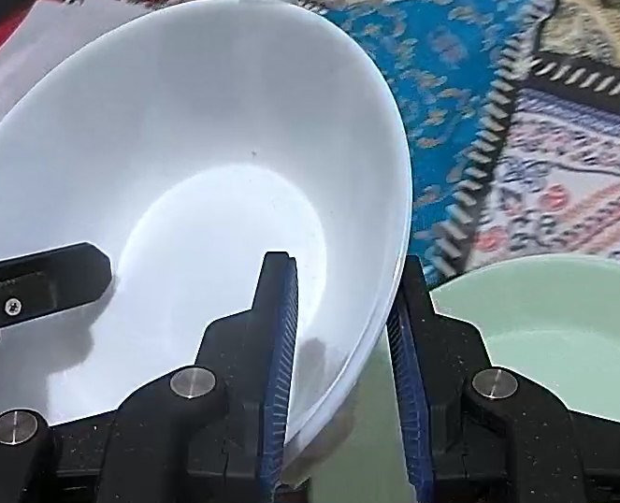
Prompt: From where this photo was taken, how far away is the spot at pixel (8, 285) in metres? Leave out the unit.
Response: 0.143

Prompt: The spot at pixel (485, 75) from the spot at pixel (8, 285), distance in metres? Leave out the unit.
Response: 0.315

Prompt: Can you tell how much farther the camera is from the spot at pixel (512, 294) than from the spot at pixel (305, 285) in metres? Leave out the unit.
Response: 0.098

